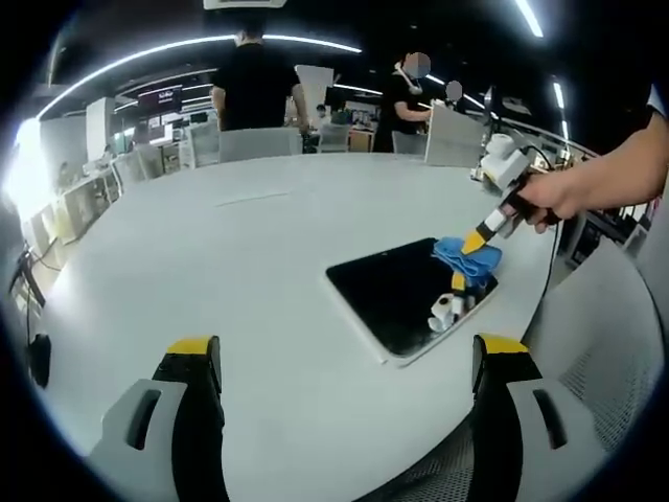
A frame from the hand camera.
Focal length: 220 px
| the spot at (231, 305) distance from lens | 25.0cm. |
| depth to the spot at (368, 101) | 390.9cm. |
| distance camera to the spot at (191, 110) | 310.4cm. |
| estimated depth of the spot at (508, 176) | 24.2cm. |
| the spot at (487, 263) observed depth | 28.8cm. |
